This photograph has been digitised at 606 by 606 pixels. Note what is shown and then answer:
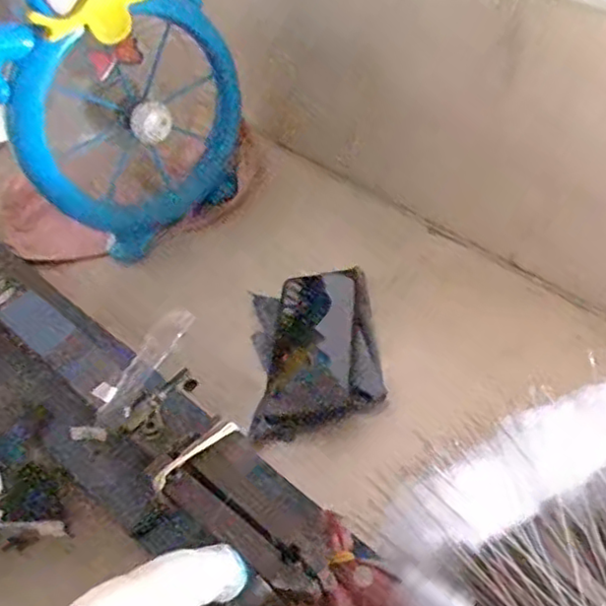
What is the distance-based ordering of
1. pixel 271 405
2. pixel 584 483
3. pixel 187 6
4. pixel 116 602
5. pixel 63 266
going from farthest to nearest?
pixel 63 266 → pixel 187 6 → pixel 271 405 → pixel 584 483 → pixel 116 602

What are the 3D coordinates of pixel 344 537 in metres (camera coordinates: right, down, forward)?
(0.027, 0.150, 0.419)

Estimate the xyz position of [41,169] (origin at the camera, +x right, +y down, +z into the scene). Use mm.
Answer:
(-237, -121, 629)

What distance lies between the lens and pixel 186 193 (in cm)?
73.3

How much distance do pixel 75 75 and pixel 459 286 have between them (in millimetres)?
406

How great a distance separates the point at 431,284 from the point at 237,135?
0.273 meters

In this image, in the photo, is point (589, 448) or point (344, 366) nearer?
point (589, 448)

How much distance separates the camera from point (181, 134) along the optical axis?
0.708 meters

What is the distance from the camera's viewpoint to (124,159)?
684 mm

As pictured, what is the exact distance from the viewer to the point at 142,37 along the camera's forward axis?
630 millimetres

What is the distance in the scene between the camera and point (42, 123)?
2.011 ft

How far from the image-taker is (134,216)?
723 mm

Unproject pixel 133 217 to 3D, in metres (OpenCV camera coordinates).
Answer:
(-0.179, -0.091, 0.723)

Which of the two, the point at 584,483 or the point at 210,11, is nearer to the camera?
the point at 584,483

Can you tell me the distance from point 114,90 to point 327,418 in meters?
0.370

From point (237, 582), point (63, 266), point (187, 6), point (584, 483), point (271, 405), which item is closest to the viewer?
point (237, 582)

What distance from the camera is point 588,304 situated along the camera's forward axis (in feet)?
2.010

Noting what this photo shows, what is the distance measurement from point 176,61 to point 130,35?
7.0 cm

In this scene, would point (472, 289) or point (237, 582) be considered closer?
point (237, 582)

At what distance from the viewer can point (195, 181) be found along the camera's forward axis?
0.731 metres

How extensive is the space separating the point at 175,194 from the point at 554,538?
1.698 ft

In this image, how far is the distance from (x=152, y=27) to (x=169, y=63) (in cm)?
4.7

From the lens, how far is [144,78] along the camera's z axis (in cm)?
66.3
